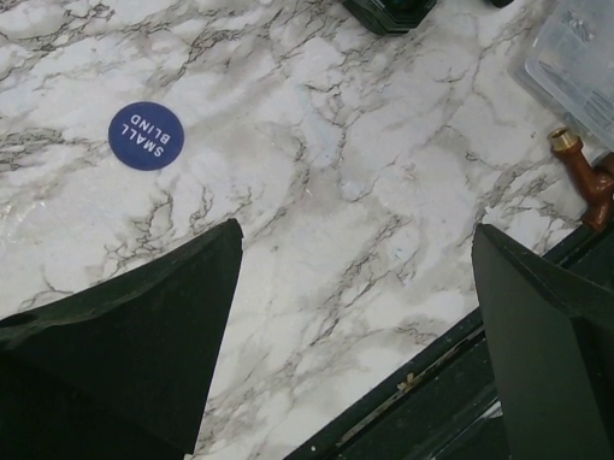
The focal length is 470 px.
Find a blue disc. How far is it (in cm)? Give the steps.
Pixel: (146, 134)
Edge pixels: (146, 102), (146, 170)
Apparent size = 170 - 102 = 68 px
Actual size ~ 4.7 cm
Distance = focal length * actual size / apparent size = 470 * 4.7 / 68 = 32.5 cm
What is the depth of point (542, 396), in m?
0.09
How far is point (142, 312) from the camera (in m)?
0.09
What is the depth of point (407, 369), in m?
0.41
